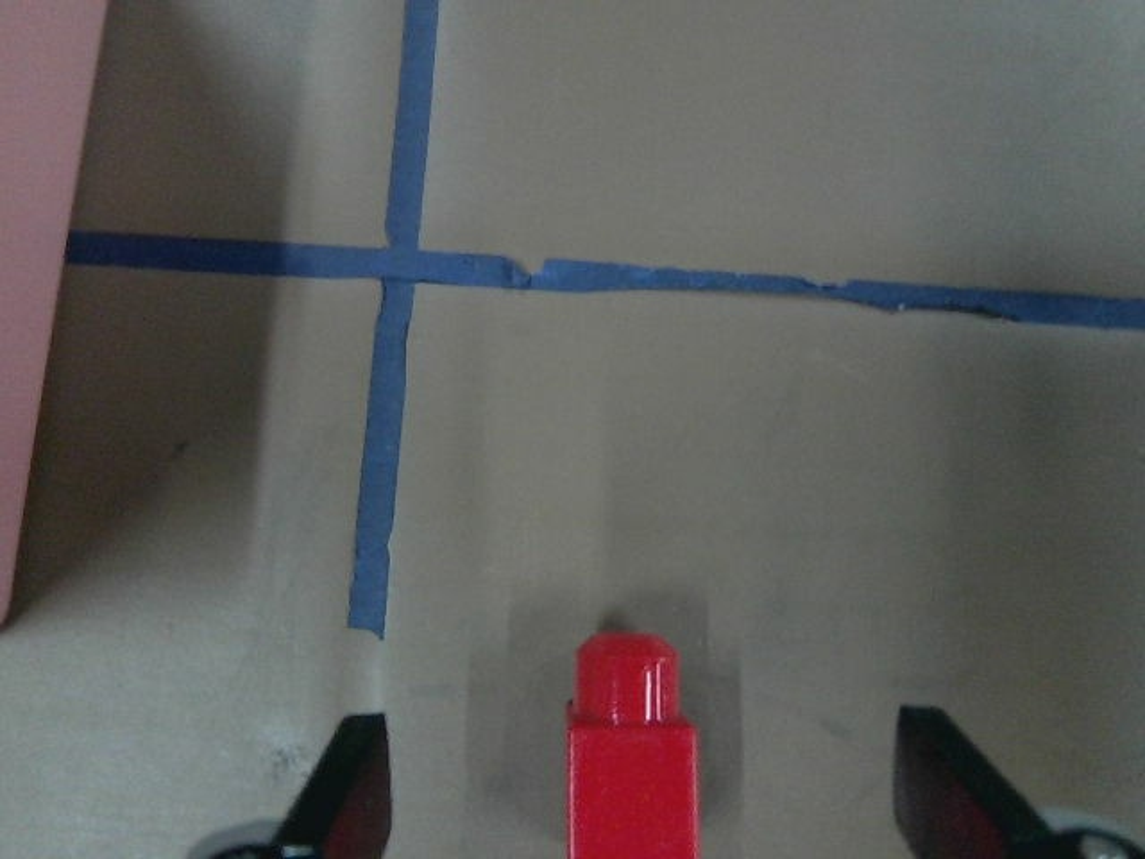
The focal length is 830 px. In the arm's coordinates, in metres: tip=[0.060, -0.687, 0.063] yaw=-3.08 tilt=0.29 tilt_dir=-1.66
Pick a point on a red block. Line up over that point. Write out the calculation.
Red block: pixel (634, 797)
Where the gripper would land: (618, 696)
Error right in the picture ≈ 0.004 m
Error up in the picture ≈ -0.022 m
Picture right, in the arm's axes = (cos(yaw), sin(yaw)) = (cos(-3.08), sin(-3.08)) = (-0.998, -0.062)
Picture up, in the arm's axes = (-sin(yaw), cos(yaw)) = (0.062, -0.998)
Move = error right · picture right + error up · picture up = 0.004 · (-0.998, -0.062) + (-0.022) · (0.062, -0.998) = (-0.005, 0.022) m
Goal = tip + move = (0.060, -0.687) + (-0.005, 0.022) = (0.055, -0.665) m
Distance to move = √((-0.005)² + 0.022²) = 0.023 m
Lined up to begin with (within 0.02 m)? 0.023 ≥ 0.02, so no
